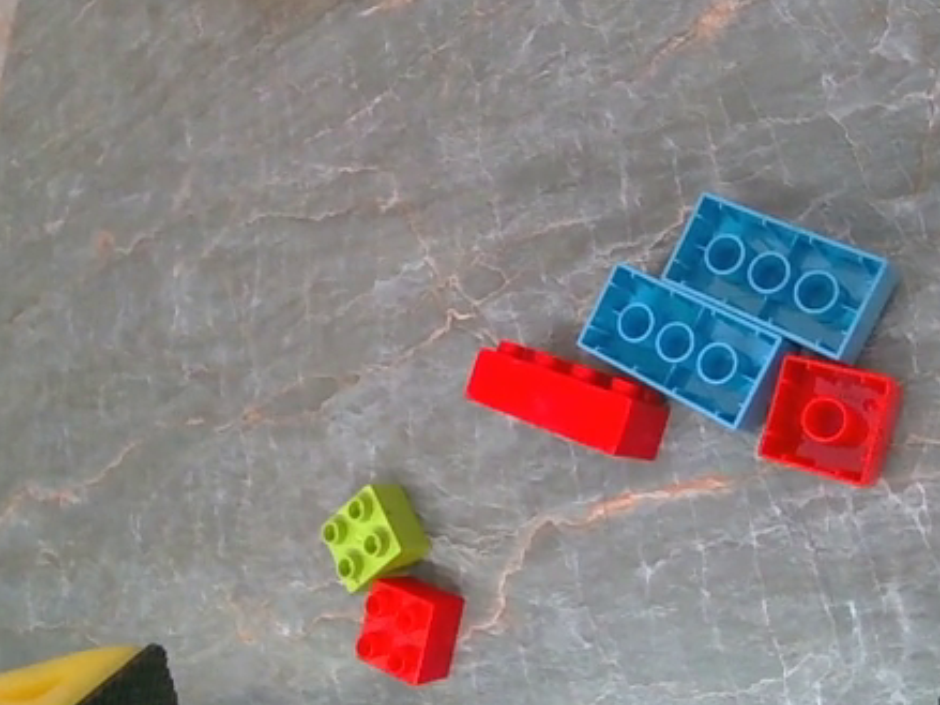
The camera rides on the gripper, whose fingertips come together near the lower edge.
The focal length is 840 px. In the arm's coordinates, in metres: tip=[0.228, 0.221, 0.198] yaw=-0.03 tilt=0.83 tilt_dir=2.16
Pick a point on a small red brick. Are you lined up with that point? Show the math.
Small red brick: pixel (412, 631)
Where the gripper would land if lowered straight down: (889, 589)
Offset right in the picture ≈ -0.164 m
Offset up in the picture ≈ -0.020 m
Picture right, in the arm's axes = (cos(yaw), sin(yaw)) = (cos(-0.03), sin(-0.03)) = (1.000, -0.030)
Picture up, in the arm's axes = (-sin(yaw), cos(yaw)) = (0.030, 1.000)
Move = offset right * picture right + offset up * picture up = -0.164 * (1.000, -0.030) + (-0.020) * (0.030, 1.000) = (-0.165, -0.015) m
Goal = tip + move = (0.228, 0.221) + (-0.165, -0.015) = (0.063, 0.206) m
Distance to move = sqrt((-0.165)^2 + (-0.015)^2) = 0.166 m
Lined up (within 0.02 m)? 0.166 >= 0.02, so no
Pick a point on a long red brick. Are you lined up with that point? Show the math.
Long red brick: pixel (566, 399)
Where the gripper would land if lowered straight down: (889, 589)
Offset right in the picture ≈ -0.091 m
Offset up in the picture ≈ 0.059 m
Picture right, in the arm's axes = (cos(yaw), sin(yaw)) = (cos(-0.03), sin(-0.03)) = (1.000, -0.030)
Picture up, in the arm's axes = (-sin(yaw), cos(yaw)) = (0.030, 1.000)
Move = offset right * picture right + offset up * picture up = -0.091 * (1.000, -0.030) + 0.059 * (0.030, 1.000) = (-0.089, 0.062) m
Goal = tip + move = (0.228, 0.221) + (-0.089, 0.062) = (0.139, 0.283) m
Distance to move = sqrt((-0.089)^2 + 0.062^2) = 0.108 m
Lined up (within 0.02 m)? 0.108 >= 0.02, so no
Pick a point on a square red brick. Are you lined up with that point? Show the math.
Square red brick: pixel (827, 418)
Where the gripper would land if lowered straight down: (889, 589)
Offset right in the picture ≈ -0.010 m
Offset up in the picture ≈ 0.050 m
Picture right, in the arm's axes = (cos(yaw), sin(yaw)) = (cos(-0.03), sin(-0.03)) = (1.000, -0.030)
Picture up, in the arm's axes = (-sin(yaw), cos(yaw)) = (0.030, 1.000)
Move = offset right * picture right + offset up * picture up = -0.010 * (1.000, -0.030) + 0.050 * (0.030, 1.000) = (-0.009, 0.050) m
Goal = tip + move = (0.228, 0.221) + (-0.009, 0.050) = (0.219, 0.271) m
Distance to move = sqrt((-0.009)^2 + 0.050^2) = 0.051 m
Lined up (within 0.02 m)? 0.051 >= 0.02, so no
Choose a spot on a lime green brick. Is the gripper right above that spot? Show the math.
Lime green brick: pixel (375, 536)
Where the gripper would land if lowered straight down: (889, 589)
Offset right in the picture ≈ -0.180 m
Offset up in the picture ≈ 0.015 m
Picture right, in the arm's axes = (cos(yaw), sin(yaw)) = (cos(-0.03), sin(-0.03)) = (1.000, -0.030)
Picture up, in the arm's axes = (-sin(yaw), cos(yaw)) = (0.030, 1.000)
Move = offset right * picture right + offset up * picture up = -0.180 * (1.000, -0.030) + 0.015 * (0.030, 1.000) = (-0.180, 0.020) m
Goal = tip + move = (0.228, 0.221) + (-0.180, 0.020) = (0.048, 0.241) m
Distance to move = sqrt((-0.180)^2 + 0.020^2) = 0.181 m
Lined up (within 0.02 m)? 0.181 >= 0.02, so no
